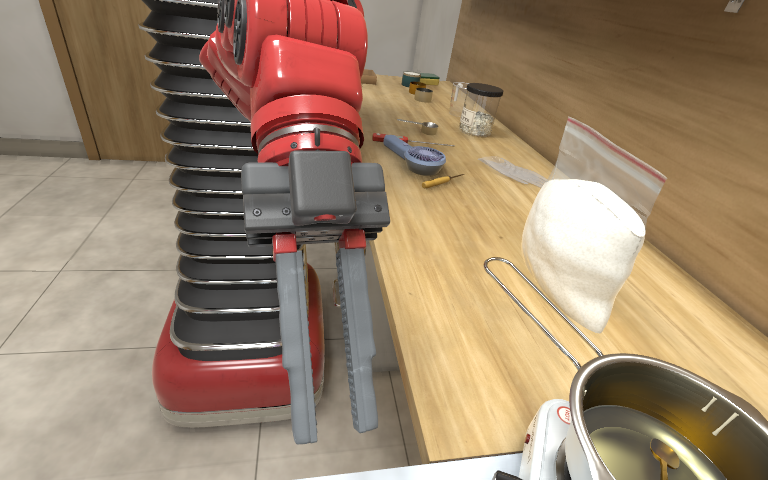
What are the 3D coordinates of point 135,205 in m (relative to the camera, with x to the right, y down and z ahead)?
(-1.235, -0.171, 1.945)

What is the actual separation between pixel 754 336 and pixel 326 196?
64.7 cm

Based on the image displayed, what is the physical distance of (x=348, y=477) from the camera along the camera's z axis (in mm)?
320

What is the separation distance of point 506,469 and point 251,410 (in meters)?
0.89

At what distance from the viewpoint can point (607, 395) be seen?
30.1 cm

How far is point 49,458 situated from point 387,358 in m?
0.91

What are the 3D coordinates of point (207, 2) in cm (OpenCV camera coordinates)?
(-33.6, -45.2, 74.5)

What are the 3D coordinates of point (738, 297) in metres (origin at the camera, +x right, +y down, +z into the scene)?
(0.516, 0.084, 0.570)

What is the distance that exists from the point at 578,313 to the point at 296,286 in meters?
0.41

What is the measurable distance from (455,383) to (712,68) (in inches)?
24.99

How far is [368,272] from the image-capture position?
105.4 centimetres

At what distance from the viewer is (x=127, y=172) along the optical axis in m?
2.21

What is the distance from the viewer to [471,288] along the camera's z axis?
54.2 cm

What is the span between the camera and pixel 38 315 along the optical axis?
4.352 ft

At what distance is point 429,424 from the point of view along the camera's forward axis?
1.206 ft

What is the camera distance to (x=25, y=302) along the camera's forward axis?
1.36 m

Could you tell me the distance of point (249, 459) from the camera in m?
1.03

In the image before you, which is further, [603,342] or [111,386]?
[111,386]

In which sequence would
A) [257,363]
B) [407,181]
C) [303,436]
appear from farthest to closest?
[257,363]
[407,181]
[303,436]

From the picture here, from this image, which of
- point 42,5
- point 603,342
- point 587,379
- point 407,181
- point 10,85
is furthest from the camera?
point 10,85

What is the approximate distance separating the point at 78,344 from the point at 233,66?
4.315 ft

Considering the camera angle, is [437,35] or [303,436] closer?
[303,436]

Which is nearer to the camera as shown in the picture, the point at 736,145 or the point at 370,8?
the point at 736,145
